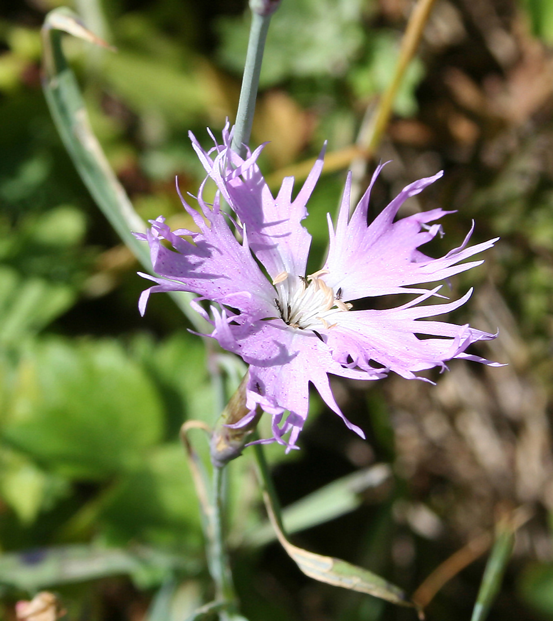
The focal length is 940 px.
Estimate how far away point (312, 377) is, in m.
0.089
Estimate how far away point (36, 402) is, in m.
0.147
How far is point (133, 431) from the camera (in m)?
0.150
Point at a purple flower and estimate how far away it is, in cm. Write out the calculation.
Location: (318, 301)
Edge pixels: (149, 229), (495, 363)
Apparent size = √((495 − 149)² + (363 − 229)²) = 371 px
Physical size ≈ 3.7 cm
Distance = focal length × physical size / apparent size = 940 × 3.7 / 371 = 9.4 cm
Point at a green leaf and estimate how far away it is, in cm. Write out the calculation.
Location: (88, 143)
Edge pixels: (44, 22), (200, 329)
Apparent size = √((200 − 44)² + (329 − 22)²) = 344 px
Physical size ≈ 4.3 cm
Distance = focal length × physical size / apparent size = 940 × 4.3 / 344 = 11.8 cm
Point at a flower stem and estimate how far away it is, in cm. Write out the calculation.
Location: (250, 81)
Edge pixels: (240, 154), (260, 13)
Apparent size = √((260 − 240)² + (154 − 13)²) = 142 px
Physical size ≈ 1.3 cm
Distance = focal length × physical size / apparent size = 940 × 1.3 / 142 = 8.6 cm
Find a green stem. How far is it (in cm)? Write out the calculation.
Location: (220, 550)
Edge pixels: (214, 467), (227, 620)
Apparent size = √((227 − 214)² + (620 − 467)²) = 154 px
Physical size ≈ 1.8 cm
Distance = focal length × physical size / apparent size = 940 × 1.8 / 154 = 11.0 cm
